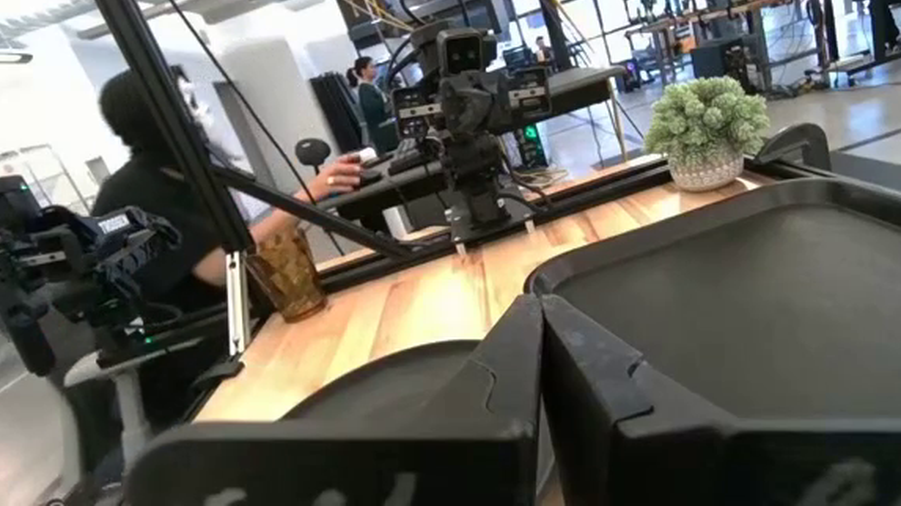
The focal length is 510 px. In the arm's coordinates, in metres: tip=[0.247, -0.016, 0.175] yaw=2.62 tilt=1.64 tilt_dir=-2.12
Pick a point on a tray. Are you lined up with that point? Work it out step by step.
Tray: pixel (804, 299)
Where the gripper would land if lowered straight down: below the image
Gap right in the image ≈ 0.190 m
Gap up in the image ≈ 0.271 m
Image right, in the arm's axes = (cos(yaw), sin(yaw)) = (cos(2.62), sin(2.62)) = (-0.867, 0.498)
Image up, in the arm's axes = (-sin(yaw), cos(yaw)) = (-0.498, -0.867)
Move = gap right × image right + gap up × image up = 0.190 × (-0.867, 0.498) + 0.271 × (-0.498, -0.867) = (-0.300, -0.140) m
New position = tip + move = (0.247, -0.016) + (-0.300, -0.140) = (-0.053, -0.156) m
Distance to move = √((-0.300)² + (-0.140)²) = 0.331 m
Lined up (within 0.02 m)? 0.331 ≥ 0.02, so no
